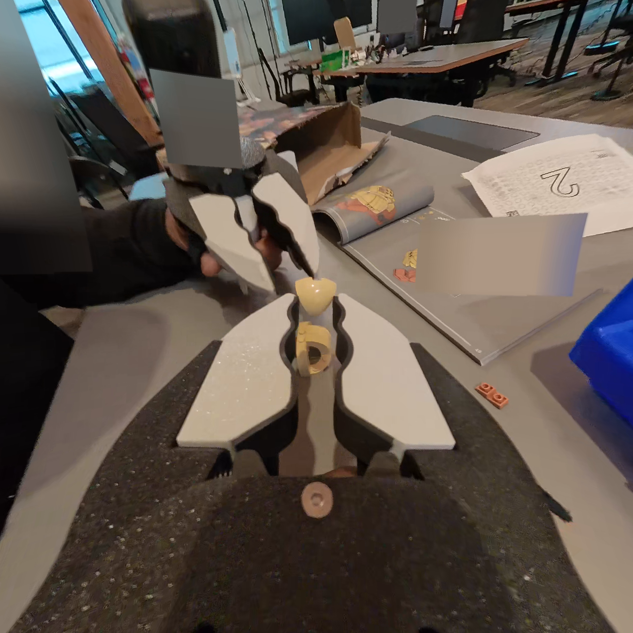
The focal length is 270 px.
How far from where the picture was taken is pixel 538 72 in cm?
368.8

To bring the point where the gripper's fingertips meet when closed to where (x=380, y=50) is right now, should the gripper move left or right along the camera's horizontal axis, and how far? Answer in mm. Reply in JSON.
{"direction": "right", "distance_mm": 582}

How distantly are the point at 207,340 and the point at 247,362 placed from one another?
0.181 metres

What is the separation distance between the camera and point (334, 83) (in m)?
3.188

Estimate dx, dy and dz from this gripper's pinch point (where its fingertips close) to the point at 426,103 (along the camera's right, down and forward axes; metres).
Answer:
(0.276, -0.527, 0.524)

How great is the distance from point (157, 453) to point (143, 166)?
92.04 inches

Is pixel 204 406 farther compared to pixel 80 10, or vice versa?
pixel 80 10

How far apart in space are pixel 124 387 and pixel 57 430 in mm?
53

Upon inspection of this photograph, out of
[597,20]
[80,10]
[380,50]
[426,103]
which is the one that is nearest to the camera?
[426,103]

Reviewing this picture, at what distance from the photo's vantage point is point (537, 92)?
3233 millimetres

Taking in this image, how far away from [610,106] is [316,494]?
4236 mm

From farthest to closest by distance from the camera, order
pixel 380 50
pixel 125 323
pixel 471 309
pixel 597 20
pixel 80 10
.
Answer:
pixel 597 20, pixel 380 50, pixel 80 10, pixel 125 323, pixel 471 309

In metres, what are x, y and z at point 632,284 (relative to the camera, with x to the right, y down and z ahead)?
(0.137, -0.014, 0.115)

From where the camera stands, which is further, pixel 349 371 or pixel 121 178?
pixel 121 178

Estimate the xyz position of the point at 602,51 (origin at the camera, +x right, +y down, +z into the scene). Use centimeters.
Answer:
(398.7, -368.8, 369.8)

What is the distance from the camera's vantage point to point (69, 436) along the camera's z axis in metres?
0.205

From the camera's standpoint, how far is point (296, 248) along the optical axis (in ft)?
0.541

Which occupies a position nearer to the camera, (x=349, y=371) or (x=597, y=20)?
(x=349, y=371)

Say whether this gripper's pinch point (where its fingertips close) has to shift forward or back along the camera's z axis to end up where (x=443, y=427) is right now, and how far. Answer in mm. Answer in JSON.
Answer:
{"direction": "back", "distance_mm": 77}

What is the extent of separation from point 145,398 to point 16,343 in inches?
4.81

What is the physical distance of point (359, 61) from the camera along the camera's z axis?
296.8 centimetres

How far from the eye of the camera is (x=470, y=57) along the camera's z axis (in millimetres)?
1801

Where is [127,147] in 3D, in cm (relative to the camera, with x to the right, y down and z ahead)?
(-126.0, -113.1, 177.3)

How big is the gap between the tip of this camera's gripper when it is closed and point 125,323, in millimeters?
253

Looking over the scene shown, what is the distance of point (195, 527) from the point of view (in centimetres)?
4.5

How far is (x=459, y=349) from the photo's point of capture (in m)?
0.193

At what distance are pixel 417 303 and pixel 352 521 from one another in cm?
20.1
